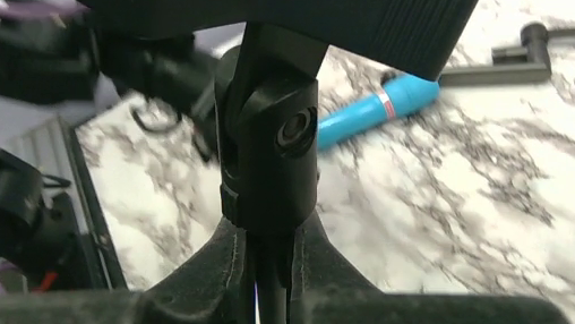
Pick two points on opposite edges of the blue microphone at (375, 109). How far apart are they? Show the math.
Real size ≈ 3.6 cm
Endpoints: (369, 95), (381, 123)
Size in pixels = √((381 - 369)² + (123 - 95)²) = 30 px
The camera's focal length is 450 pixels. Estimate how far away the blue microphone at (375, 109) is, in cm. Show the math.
Depth = focal length · real size / size in pixels = 450 · 3.6 / 30 = 54.0 cm
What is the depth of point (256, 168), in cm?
9.2
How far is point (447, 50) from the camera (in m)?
0.08
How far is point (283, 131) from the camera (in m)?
0.09
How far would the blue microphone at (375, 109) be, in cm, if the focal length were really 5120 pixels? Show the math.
Depth = focal length · real size / size in pixels = 5120 · 3.6 / 30 = 614.4 cm
